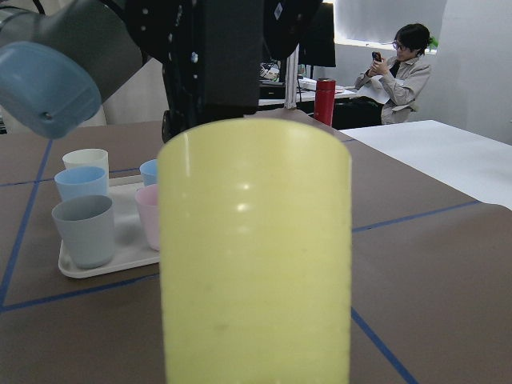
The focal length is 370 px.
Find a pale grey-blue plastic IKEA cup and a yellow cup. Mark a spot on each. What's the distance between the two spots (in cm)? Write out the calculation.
Pale grey-blue plastic IKEA cup: pixel (84, 235), depth ≈ 48.0 cm
Yellow cup: pixel (254, 190), depth ≈ 12.6 cm
Gap in the image plane ≈ 23.1 cm
Depth gap = 48.0 − 12.6 = 35.4 cm
Total distance = √(gap in the image plane² + depth gap²) = √(23.1² + 35.4²) = 42.3 cm
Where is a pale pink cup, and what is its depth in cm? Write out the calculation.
Location: (146, 196)
Edges: (146, 187), (148, 244)
Size in the image = √((148 − 146)² + (244 − 187)²) = 57 px
Actual size ≈ 8.5 cm
Distance from the camera = focal length × actual size ÷ size in the image = 370 × 8.5 ÷ 57 = 55.2 cm
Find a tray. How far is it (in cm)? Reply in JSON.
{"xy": [134, 254], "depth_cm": 54.4}
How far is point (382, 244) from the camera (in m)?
0.574
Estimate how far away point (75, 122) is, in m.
0.355
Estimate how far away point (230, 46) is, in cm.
19.2
